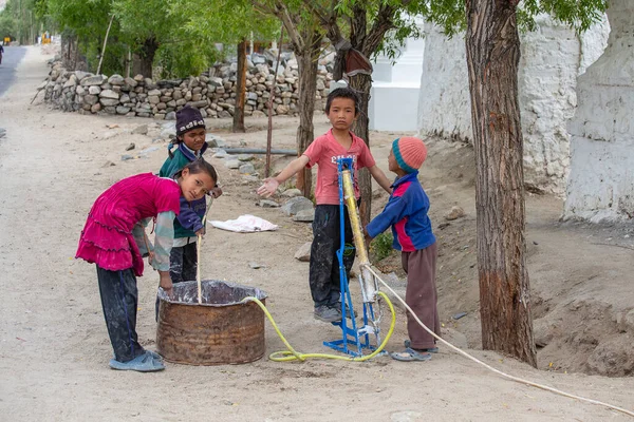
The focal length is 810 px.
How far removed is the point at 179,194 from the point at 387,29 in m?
4.21

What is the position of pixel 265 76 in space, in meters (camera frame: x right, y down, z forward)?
(-1.65, -4.33, 25.92)

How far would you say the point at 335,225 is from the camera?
5.60 meters

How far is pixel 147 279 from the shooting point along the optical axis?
24.2 ft

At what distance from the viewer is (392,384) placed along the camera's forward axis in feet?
14.9

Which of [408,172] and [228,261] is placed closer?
[408,172]

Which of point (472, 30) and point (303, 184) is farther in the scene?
point (303, 184)

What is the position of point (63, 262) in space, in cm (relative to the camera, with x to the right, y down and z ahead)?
(-243, 49, 776)

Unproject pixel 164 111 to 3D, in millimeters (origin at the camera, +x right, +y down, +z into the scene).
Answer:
(-4390, -2871, 23188)

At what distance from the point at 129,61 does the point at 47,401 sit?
75.7 feet

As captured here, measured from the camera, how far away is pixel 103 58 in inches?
953

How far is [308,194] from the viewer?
12.3 m

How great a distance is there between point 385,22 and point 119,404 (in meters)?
5.28

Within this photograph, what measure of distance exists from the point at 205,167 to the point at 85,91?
1865cm

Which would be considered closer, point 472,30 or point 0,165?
point 472,30

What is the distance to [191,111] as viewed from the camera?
5484 millimetres

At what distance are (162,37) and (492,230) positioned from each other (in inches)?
729

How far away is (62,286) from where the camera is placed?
274 inches

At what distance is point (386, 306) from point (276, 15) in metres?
4.97

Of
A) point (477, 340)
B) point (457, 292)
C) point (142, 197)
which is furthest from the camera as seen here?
point (457, 292)

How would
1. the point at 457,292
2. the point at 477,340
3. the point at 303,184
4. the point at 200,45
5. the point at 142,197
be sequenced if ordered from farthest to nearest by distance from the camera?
the point at 200,45
the point at 303,184
the point at 457,292
the point at 477,340
the point at 142,197

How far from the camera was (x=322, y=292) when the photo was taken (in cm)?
580

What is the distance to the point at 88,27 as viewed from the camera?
77.1 feet
